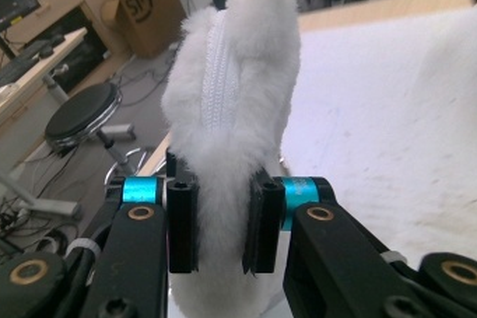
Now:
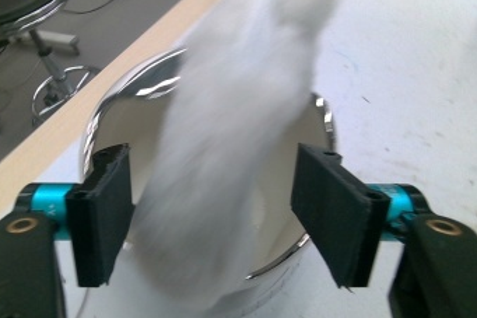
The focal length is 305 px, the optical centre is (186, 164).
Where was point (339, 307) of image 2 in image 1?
hidden
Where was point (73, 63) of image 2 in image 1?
[132, 147]
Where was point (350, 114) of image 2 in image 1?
[335, 148]
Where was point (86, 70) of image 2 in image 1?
[143, 151]
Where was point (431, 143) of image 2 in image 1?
[400, 157]
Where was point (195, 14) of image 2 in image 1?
hidden
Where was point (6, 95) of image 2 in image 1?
[83, 185]
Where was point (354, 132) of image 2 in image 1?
[340, 161]
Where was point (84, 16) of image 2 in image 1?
[135, 106]
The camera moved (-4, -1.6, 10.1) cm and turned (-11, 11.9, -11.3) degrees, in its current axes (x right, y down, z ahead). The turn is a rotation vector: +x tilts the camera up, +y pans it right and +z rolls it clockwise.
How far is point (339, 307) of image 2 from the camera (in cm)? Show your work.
In image 1: hidden, so can't triangulate
Estimated depth ≈ 18.2 cm
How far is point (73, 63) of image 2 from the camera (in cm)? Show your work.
In image 1: (132, 147)
Lens distortion: small
Without the rotation = (132, 147) rotated by (11, -11.9, 11.3) degrees = (71, 66)
Disparity in y = 66 - 63 = 3 px, too small to triangulate
Estimated depth ≈ 153.0 cm
